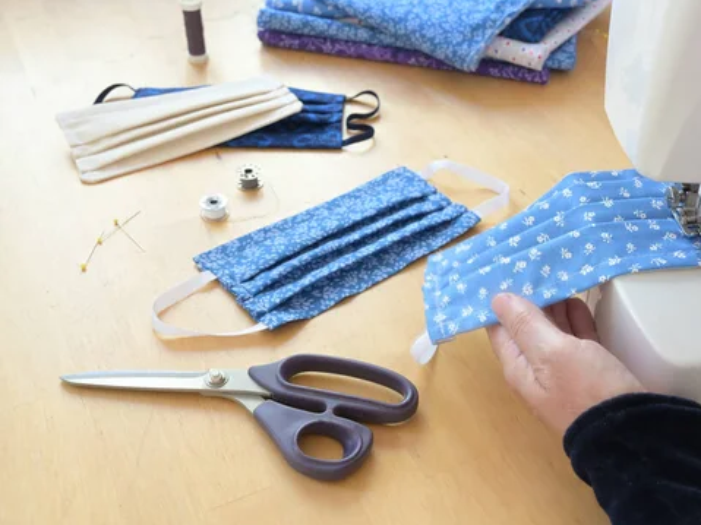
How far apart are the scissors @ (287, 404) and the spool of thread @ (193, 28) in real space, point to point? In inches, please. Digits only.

17

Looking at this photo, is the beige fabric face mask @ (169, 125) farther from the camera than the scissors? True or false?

true

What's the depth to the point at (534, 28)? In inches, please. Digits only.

43

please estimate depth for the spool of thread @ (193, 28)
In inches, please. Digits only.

42

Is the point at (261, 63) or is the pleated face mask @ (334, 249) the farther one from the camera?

point at (261, 63)

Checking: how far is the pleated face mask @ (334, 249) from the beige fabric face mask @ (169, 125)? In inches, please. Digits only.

7

